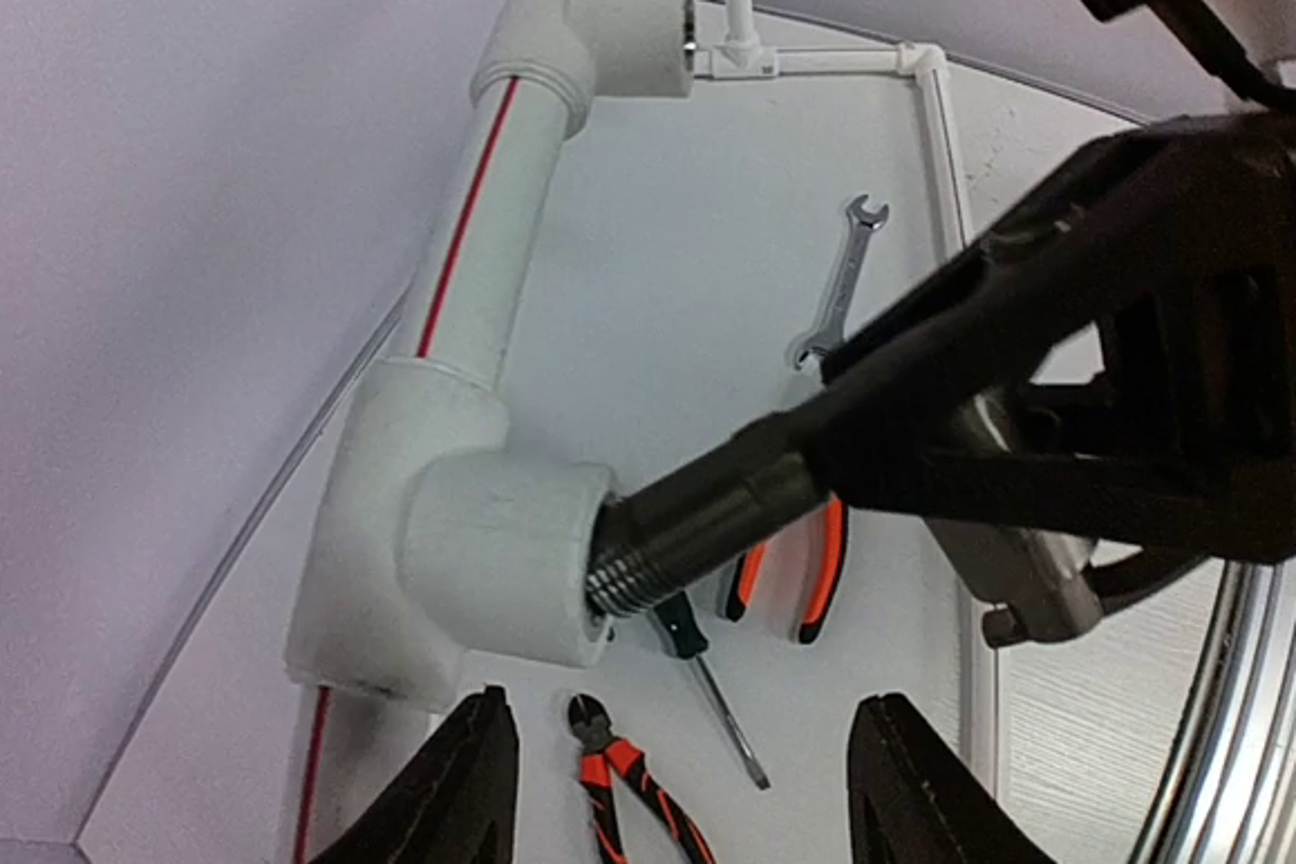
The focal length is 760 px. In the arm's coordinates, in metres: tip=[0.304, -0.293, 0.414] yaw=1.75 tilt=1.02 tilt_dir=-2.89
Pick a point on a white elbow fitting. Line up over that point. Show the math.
White elbow fitting: pixel (585, 30)
Spot straight below the gripper: (770, 775)
Offset right in the picture ≈ -0.031 m
Offset up in the picture ≈ 0.175 m
Picture right, in the arm's axes = (cos(yaw), sin(yaw)) = (cos(1.75), sin(1.75)) = (-0.178, 0.984)
Picture up, in the arm's axes = (-sin(yaw), cos(yaw)) = (-0.984, -0.178)
Move = offset right · picture right + offset up · picture up = -0.031 · (-0.178, 0.984) + 0.175 · (-0.984, -0.178) = (-0.167, -0.062) m
Target = tip + move = (0.304, -0.293) + (-0.167, -0.062) = (0.137, -0.355) m
Length of the move = √((-0.167)² + (-0.062)²) = 0.178 m
Lined up already (within 0.02 m)? 0.178 ≥ 0.02, so no
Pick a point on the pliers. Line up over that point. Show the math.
Pliers: pixel (609, 753)
Spot straight below the gripper: (770, 775)
Offset right in the picture ≈ -0.102 m
Offset up in the picture ≈ 0.014 m
Picture right, in the arm's axes = (cos(yaw), sin(yaw)) = (cos(1.75), sin(1.75)) = (-0.178, 0.984)
Picture up, in the arm's axes = (-sin(yaw), cos(yaw)) = (-0.984, -0.178)
Move = offset right · picture right + offset up · picture up = -0.102 · (-0.178, 0.984) + 0.014 · (-0.984, -0.178) = (0.004, -0.103) m
Target = tip + move = (0.304, -0.293) + (0.004, -0.103) = (0.308, -0.396) m
Length of the move = √(0.004² + (-0.103)²) = 0.103 m
Lined up already (within 0.02 m)? 0.103 ≥ 0.02, so no
